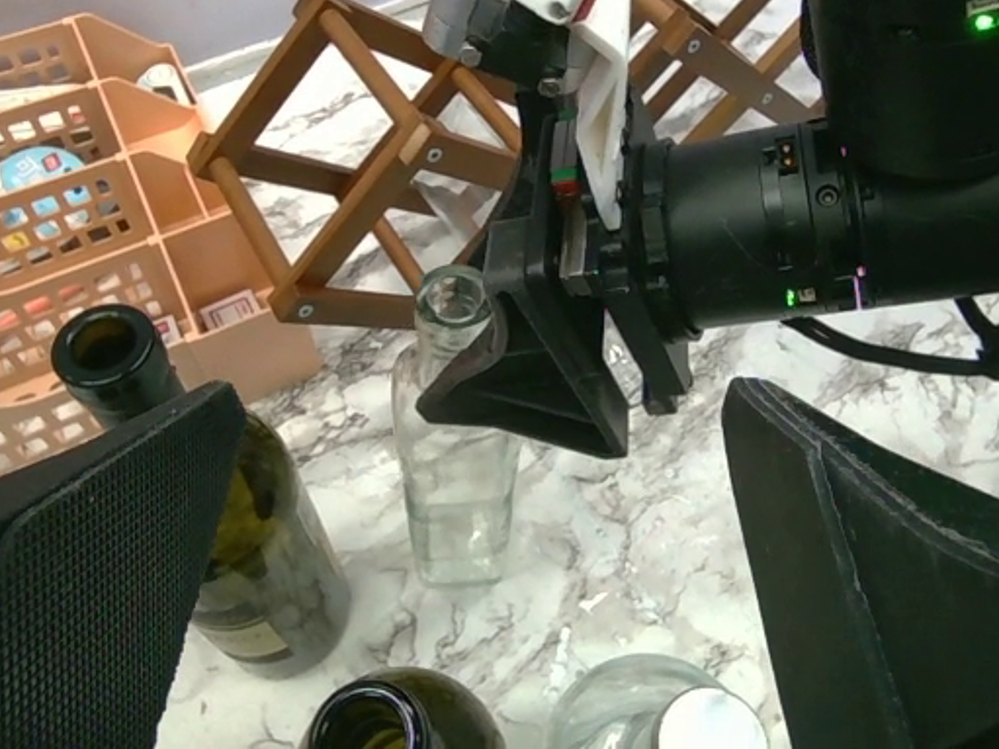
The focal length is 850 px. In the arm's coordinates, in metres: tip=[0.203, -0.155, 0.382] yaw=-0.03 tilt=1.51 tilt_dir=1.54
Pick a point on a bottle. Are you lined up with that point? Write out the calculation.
Bottle: at (401, 708)
Going straight down, the gripper lands at: (472, 745)
Offset right in the picture: about -0.023 m
Offset up in the picture: about -0.018 m (as if seen from straight overhead; perspective puts the point's pixel above the landing spot)
Picture right, in the arm's axes = (cos(yaw), sin(yaw)) = (cos(-0.03), sin(-0.03)) = (1.000, -0.030)
Picture up, in the arm's axes = (-sin(yaw), cos(yaw)) = (0.030, 1.000)
Move = offset right * picture right + offset up * picture up = -0.023 * (1.000, -0.030) + (-0.018) * (0.030, 1.000) = (-0.024, -0.017) m
New position = tip + move = (0.203, -0.155) + (-0.024, -0.017) = (0.179, -0.172) m
Distance to move = sqrt((-0.024)^2 + (-0.017)^2) = 0.029 m
Lined up (within 0.02 m)? 0.029 >= 0.02, so no
